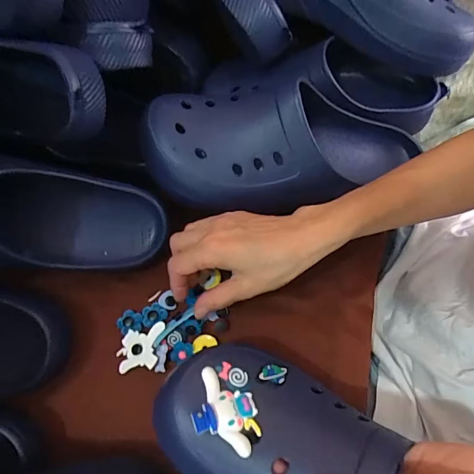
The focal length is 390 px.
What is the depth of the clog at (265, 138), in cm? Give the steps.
Endpoints: (145, 165), (413, 138)
Physical span ≈ 26.3 cm
Span in pixels = sqrt((413 - 145)^2 + (165 - 138)^2) = 269 px
Distance from the camera = focal length * physical span / span in pixels = 390 * 26.3 / 269 = 38.1 cm
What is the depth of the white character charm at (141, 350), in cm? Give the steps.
Endpoints: (163, 322), (119, 373)
Physical span ≈ 6.3 cm
Span in pixels = sqrt((163 - 119)^2 + (373 - 322)^2) = 67 px
Distance from the camera = focal length * physical span / span in pixels = 390 * 6.3 / 67 = 36.7 cm
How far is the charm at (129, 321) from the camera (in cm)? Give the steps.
Endpoints: (116, 325), (142, 325)
Physical span ≈ 2.6 cm
Span in pixels = 142 - 116 = 26 px
Distance from the camera = focal length * physical span / span in pixels = 390 * 2.6 / 26 = 39.0 cm
